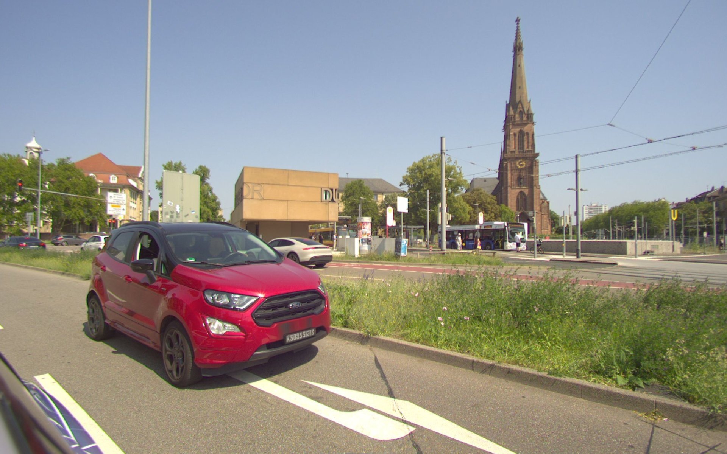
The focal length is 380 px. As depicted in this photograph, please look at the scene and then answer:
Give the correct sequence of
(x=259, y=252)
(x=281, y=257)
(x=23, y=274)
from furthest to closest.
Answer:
(x=23, y=274) > (x=259, y=252) > (x=281, y=257)

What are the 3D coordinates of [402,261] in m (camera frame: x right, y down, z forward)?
(2.25, 1.78, 19.20)

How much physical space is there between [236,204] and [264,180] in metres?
9.51

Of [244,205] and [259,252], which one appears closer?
[259,252]

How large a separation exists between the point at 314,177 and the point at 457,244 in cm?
1564

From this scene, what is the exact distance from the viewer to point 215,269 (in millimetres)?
3947

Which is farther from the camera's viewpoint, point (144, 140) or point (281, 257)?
point (144, 140)

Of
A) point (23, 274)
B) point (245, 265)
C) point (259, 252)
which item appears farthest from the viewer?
point (23, 274)

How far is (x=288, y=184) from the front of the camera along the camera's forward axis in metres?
35.9

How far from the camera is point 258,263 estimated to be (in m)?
4.37

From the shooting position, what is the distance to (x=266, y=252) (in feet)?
16.7

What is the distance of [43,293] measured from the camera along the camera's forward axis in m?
9.85

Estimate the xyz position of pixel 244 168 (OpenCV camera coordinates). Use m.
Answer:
(-10.30, -5.04, 34.39)

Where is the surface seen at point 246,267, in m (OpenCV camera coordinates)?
(-1.22, 0.44, 4.14)

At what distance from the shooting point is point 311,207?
3657cm

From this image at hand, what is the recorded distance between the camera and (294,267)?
450 cm

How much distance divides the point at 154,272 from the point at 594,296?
230 inches

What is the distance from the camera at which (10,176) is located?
260 feet

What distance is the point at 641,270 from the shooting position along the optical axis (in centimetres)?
1847

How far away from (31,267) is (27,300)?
10673 millimetres

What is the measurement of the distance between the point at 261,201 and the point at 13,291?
82.5 feet

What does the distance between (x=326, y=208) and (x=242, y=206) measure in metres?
7.86

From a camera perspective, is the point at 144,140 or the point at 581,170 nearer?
the point at 144,140
